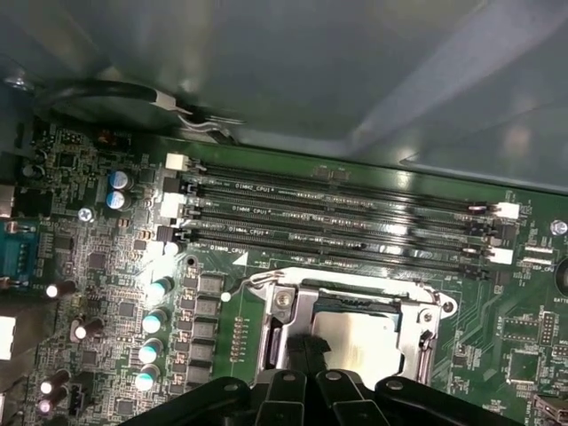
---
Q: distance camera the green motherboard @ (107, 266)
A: 16.2 cm from the camera.
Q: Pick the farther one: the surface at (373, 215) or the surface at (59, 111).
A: The surface at (373, 215) is more distant.
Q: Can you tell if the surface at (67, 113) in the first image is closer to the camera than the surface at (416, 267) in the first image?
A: yes
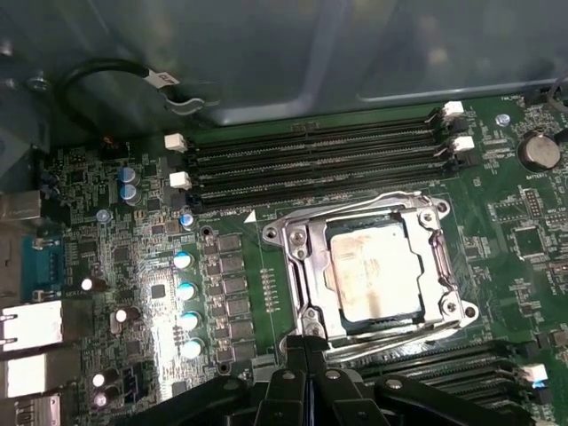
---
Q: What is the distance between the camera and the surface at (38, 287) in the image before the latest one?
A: 16.0 cm, roughly.
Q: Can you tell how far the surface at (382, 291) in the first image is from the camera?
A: The depth is 16.9 cm.
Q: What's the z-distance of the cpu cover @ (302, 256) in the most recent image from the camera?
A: About 17.7 cm from the camera.
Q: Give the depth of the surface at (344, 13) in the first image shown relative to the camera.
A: It's about 6.1 cm away.
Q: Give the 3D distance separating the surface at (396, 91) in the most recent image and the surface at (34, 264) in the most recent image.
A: Looks like 20.2 cm.
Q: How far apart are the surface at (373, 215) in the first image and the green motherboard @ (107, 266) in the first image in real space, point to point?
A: I get 12.7 cm.
